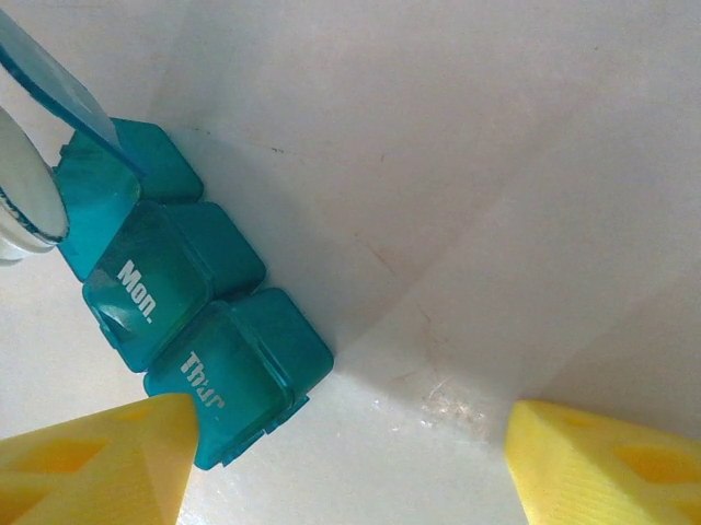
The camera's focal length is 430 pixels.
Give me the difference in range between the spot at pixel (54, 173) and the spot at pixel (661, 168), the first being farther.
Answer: 0.035 m.
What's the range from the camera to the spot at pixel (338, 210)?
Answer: 0.099 m.
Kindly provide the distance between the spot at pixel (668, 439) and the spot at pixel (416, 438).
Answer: 0.049 m.
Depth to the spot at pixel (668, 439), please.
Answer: 0.072 m.
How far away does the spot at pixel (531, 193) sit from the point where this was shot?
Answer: 0.081 m.
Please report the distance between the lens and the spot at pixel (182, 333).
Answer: 0.099 m.
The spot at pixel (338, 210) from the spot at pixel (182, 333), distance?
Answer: 0.046 m.
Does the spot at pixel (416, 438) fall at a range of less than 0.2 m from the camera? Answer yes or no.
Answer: Yes.
